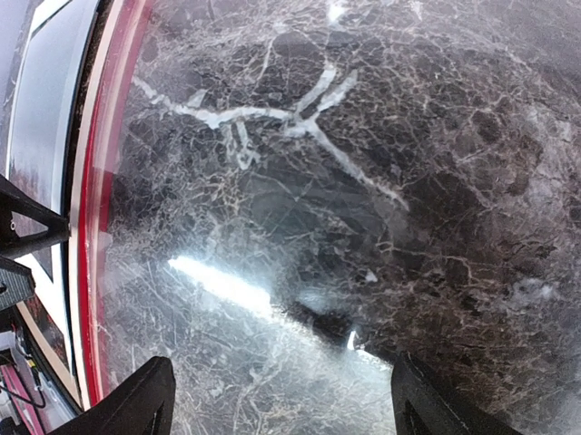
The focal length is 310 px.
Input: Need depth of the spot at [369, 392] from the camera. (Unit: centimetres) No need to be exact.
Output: Roughly 10 centimetres.
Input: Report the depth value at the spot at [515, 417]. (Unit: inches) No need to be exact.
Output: I'd say 3 inches.
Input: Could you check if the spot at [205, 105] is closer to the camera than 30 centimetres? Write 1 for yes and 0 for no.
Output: 1
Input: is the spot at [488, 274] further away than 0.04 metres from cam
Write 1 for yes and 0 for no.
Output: 1
